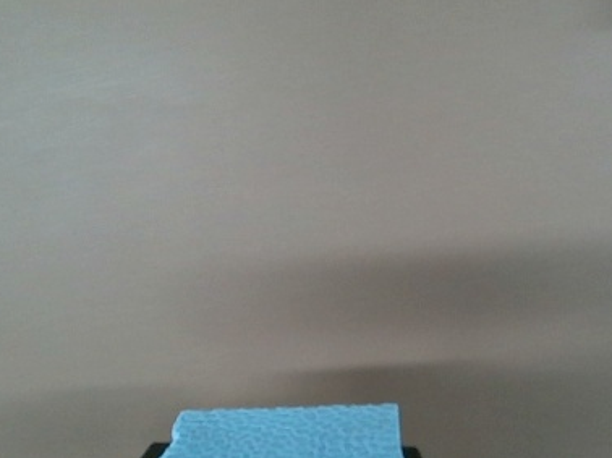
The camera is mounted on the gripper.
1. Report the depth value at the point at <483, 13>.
About 256 millimeters from the camera.
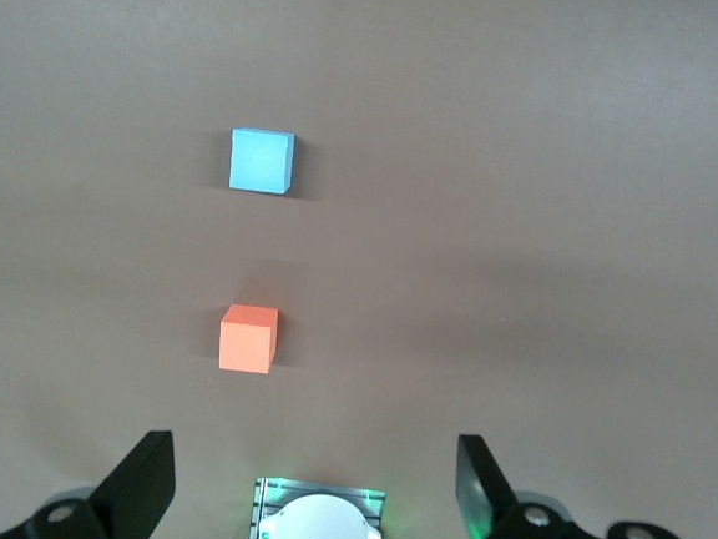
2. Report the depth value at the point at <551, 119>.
About 559 millimeters from the camera.
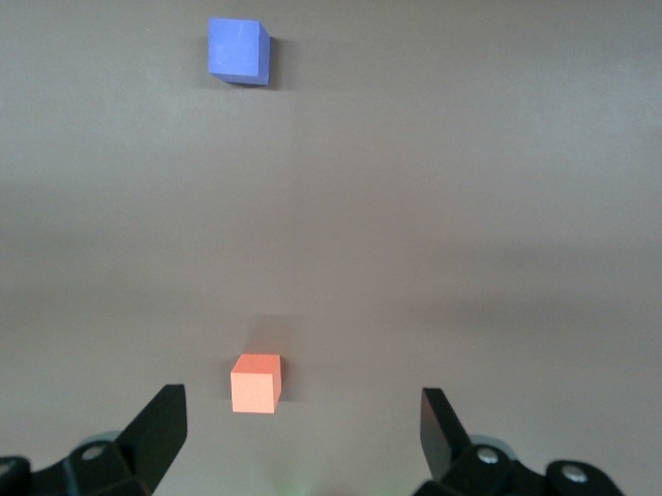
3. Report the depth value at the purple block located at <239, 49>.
About 459 millimeters from the camera.
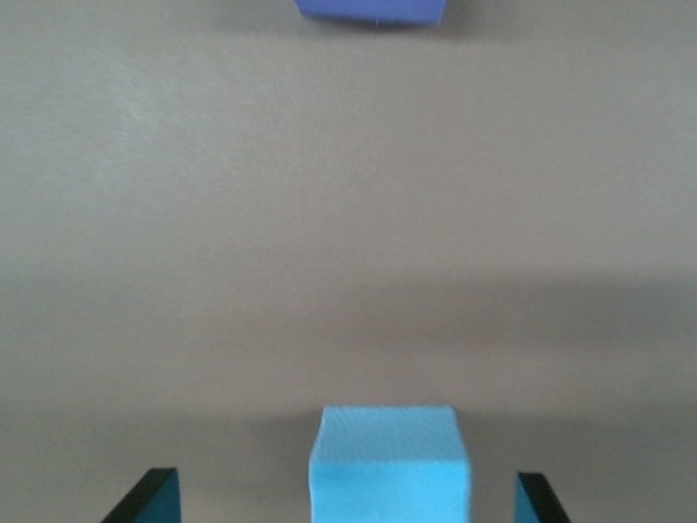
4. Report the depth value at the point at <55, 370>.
About 265 millimeters from the camera.
